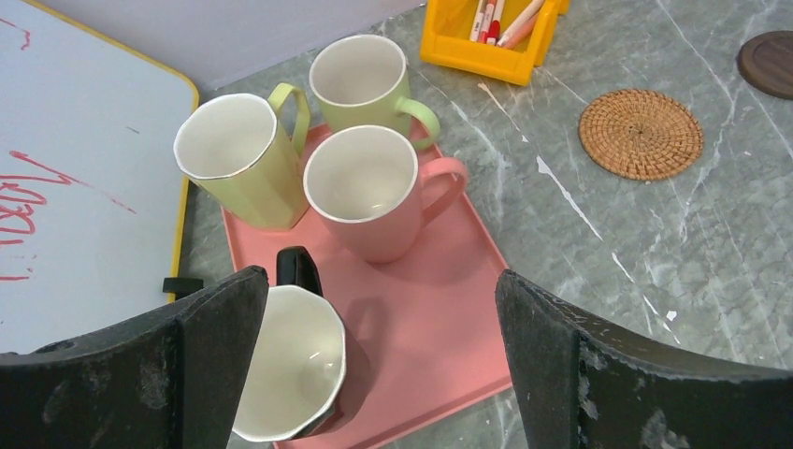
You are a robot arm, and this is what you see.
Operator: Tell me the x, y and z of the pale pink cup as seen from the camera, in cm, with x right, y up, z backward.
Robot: [-2.5, 4.2, -33.8]
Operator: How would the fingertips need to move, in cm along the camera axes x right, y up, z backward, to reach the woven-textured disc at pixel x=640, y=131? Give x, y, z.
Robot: [23.9, 10.8, -23.2]
